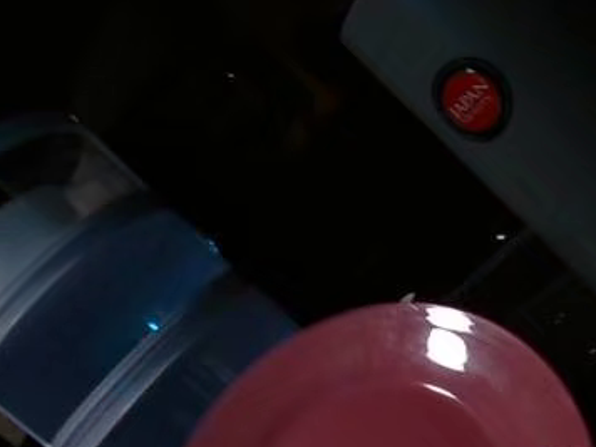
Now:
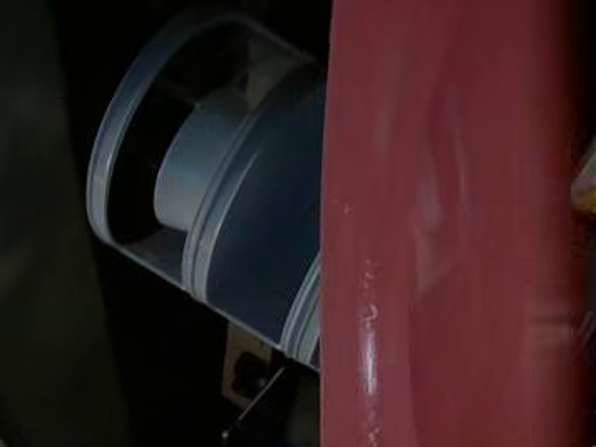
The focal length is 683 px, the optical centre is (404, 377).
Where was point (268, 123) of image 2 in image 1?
[93, 235]
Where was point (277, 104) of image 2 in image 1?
[105, 220]
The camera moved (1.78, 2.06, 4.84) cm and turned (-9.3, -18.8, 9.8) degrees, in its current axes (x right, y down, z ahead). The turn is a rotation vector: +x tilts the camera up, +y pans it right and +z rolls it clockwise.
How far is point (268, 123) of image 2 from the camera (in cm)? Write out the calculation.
Same point in image 1: (93, 235)
Lens distortion: small
Corrected for the turn = (93, 235) rotated by (9.3, 18.8, -9.8) degrees = (301, 168)
Shift in y = 168 − 123 = 45 px
Pixels from centre = 168 − 377 = -209 px
Depth = (focal length × move down − pixels from centre × move ahead) / shift = (683 × 2.06 − (-209) × 4.84) / 45 = (1406.98 − (-1011.56)) / 45 = 2418.54 / 45 = 53.7 cm
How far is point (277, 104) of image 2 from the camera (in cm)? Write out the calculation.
Same point in image 1: (105, 220)
Lens distortion: small
Corrected for the turn = (105, 220) rotated by (9.3, 18.8, -9.8) degrees = (308, 151)
Shift in y = 151 − 104 = 47 px
Pixels from centre = 151 − 377 = -226 px
Depth = (focal length × move down − pixels from centre × move ahead) / shift = (683 × 2.06 − (-226) × 4.84) / 47 = (1406.98 − (-1093.84)) / 47 = 2500.82 / 47 = 53.2 cm
